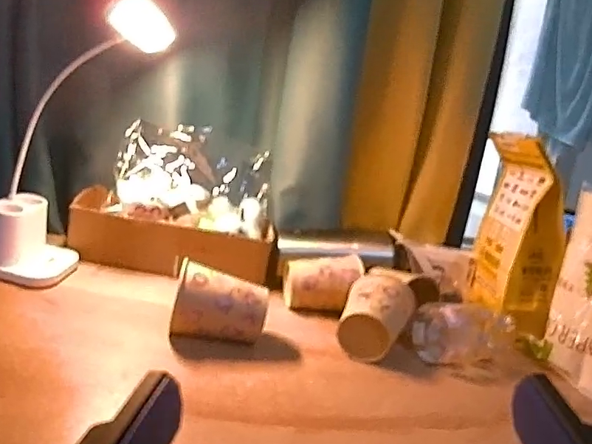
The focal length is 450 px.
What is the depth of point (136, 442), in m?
0.089
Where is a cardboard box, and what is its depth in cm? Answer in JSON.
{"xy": [110, 238], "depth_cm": 49.1}
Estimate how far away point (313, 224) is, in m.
0.623
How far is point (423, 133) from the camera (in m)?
0.611
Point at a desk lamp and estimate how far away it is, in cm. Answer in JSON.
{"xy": [20, 255], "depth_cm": 40.0}
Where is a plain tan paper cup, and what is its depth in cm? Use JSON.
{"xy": [217, 304], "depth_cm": 38.3}
